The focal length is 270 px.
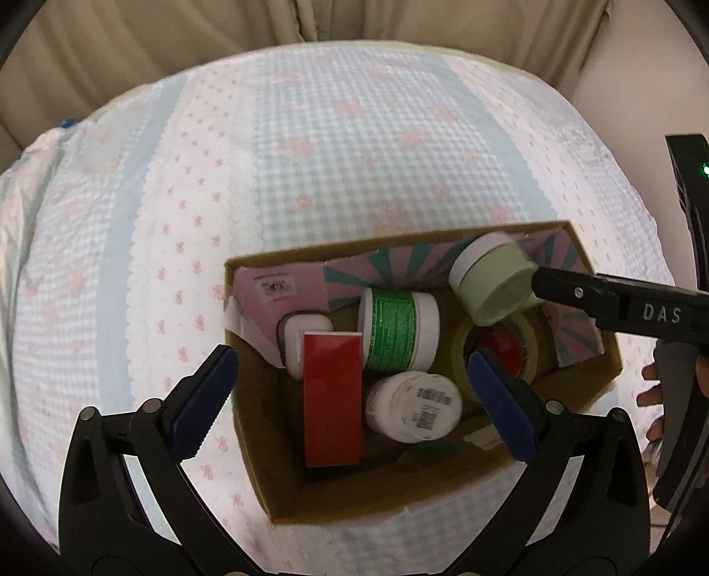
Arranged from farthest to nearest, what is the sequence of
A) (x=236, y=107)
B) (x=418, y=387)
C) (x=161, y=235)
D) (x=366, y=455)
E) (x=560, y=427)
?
(x=236, y=107), (x=161, y=235), (x=366, y=455), (x=418, y=387), (x=560, y=427)

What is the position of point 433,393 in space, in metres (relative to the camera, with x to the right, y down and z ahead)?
(0.041, 0.064, 0.131)

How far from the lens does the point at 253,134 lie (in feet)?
1.071

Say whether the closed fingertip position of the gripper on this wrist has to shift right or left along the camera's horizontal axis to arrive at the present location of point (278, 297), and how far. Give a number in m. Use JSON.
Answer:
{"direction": "left", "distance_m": 0.059}

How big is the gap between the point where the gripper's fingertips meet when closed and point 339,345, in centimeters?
4.9

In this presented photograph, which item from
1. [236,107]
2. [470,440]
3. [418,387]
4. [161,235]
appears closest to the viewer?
[418,387]

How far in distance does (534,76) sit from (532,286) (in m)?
0.915

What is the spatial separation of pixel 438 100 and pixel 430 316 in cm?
40.4

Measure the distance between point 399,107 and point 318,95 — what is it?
130 mm

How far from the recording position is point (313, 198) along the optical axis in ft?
0.963

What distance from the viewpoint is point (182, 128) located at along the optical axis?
0.327m

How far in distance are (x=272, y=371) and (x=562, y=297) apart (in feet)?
0.659

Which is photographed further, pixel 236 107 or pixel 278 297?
pixel 236 107

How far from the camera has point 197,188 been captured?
0.937 ft

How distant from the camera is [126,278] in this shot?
0.768 ft

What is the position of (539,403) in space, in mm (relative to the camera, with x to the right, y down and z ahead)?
(59, 42, 66)

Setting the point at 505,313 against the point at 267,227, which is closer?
the point at 505,313

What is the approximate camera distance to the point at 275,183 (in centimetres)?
29.7

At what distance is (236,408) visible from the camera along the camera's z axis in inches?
4.90

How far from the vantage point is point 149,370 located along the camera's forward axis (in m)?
0.203

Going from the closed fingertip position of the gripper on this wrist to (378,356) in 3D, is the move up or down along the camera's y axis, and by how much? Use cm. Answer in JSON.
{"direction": "down", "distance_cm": 2.3}

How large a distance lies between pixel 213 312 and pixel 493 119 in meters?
0.528

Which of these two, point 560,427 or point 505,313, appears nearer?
point 560,427

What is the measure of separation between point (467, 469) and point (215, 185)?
1.211 feet

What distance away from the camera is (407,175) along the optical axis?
12.57 inches

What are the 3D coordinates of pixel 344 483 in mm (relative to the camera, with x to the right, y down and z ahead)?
(-7, 153, 155)

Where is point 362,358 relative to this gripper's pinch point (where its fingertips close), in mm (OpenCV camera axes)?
(5, 23, 47)
